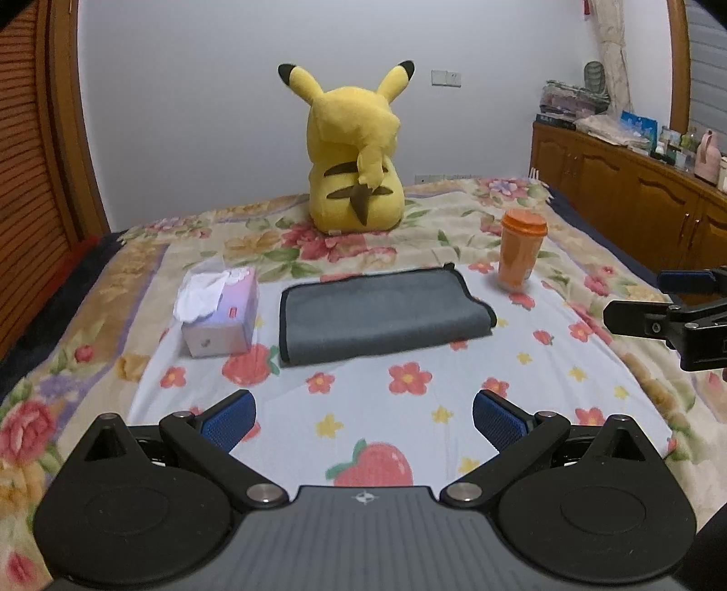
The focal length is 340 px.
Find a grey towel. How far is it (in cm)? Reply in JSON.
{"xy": [382, 314], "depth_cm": 49.0}
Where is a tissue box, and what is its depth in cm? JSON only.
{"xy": [218, 309], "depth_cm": 42.7}
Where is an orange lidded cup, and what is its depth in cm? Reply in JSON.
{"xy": [520, 250], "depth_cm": 50.7}
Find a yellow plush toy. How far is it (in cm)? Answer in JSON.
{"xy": [355, 155], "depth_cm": 70.5}
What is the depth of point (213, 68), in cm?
119.1
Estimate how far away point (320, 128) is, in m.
0.652
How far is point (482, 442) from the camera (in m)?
0.328
